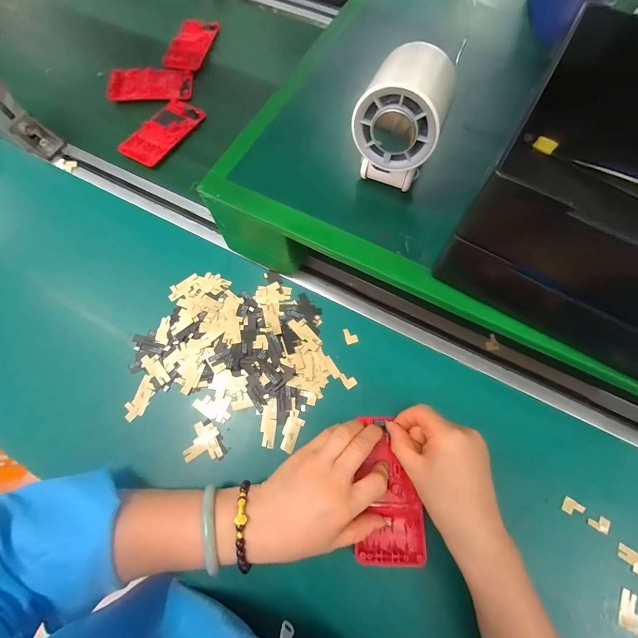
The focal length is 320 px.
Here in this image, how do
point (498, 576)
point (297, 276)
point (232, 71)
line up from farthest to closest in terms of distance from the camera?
point (232, 71) > point (297, 276) > point (498, 576)

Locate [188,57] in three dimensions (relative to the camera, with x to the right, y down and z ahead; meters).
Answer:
(-0.202, -0.405, 0.495)

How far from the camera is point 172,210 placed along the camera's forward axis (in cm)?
41.6

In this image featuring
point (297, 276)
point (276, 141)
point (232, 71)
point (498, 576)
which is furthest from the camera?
point (232, 71)

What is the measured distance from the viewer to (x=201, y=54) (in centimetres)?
50.2

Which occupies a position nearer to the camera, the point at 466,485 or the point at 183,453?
the point at 466,485

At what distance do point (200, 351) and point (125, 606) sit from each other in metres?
0.219

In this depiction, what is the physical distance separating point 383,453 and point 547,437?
12.29 inches

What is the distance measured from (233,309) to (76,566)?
0.247m

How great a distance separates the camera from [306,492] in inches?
10.08

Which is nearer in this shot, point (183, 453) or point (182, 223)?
point (183, 453)

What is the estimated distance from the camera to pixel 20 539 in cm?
24.1

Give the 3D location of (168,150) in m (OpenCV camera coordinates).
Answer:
(-0.209, -0.234, 0.444)

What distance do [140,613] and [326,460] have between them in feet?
0.642

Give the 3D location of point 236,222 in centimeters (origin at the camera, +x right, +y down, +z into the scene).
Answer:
(-8.6, -10.1, 33.4)

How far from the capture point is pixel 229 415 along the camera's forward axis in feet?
1.088

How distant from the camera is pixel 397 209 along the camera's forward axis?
29.0cm

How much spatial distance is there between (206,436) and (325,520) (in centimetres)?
14.7

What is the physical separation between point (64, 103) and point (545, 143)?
1.918 ft

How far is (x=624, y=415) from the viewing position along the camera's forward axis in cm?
32.9

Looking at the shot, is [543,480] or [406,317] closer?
[406,317]

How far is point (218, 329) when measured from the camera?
13.92 inches

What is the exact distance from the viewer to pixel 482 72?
0.344m
